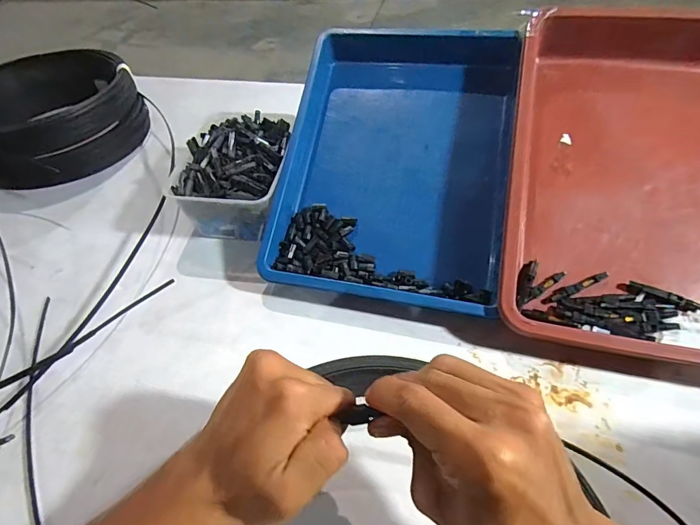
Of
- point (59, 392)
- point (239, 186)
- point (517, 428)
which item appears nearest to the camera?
point (517, 428)

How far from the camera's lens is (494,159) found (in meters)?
0.457

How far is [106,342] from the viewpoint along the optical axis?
1.259ft

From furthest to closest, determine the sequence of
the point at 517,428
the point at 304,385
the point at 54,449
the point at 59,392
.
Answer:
the point at 59,392
the point at 54,449
the point at 304,385
the point at 517,428

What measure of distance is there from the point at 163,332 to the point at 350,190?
0.806ft

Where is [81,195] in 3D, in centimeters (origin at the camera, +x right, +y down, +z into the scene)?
(-36.6, -9.1, 53.6)

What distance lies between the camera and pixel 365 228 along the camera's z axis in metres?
0.448

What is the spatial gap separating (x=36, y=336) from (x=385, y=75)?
478 mm

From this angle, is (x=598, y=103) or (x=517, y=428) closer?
(x=517, y=428)

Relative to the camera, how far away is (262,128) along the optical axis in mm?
500

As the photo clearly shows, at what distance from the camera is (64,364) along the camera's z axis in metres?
0.363

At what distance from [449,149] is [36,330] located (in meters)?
0.469

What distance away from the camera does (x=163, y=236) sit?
477mm

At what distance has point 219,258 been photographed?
458 mm

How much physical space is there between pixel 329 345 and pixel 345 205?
15.7 cm

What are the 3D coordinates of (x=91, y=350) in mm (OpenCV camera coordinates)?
(-247, 84, 376)

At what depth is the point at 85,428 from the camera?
12.93 inches

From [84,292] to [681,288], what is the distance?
1.899ft

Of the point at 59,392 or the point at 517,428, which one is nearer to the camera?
the point at 517,428

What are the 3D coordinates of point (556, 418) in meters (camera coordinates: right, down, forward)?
(0.161, 0.122, 0.343)

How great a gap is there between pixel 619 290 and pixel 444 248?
0.157m

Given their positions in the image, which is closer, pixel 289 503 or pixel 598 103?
pixel 289 503

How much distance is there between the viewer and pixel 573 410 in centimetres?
34.8
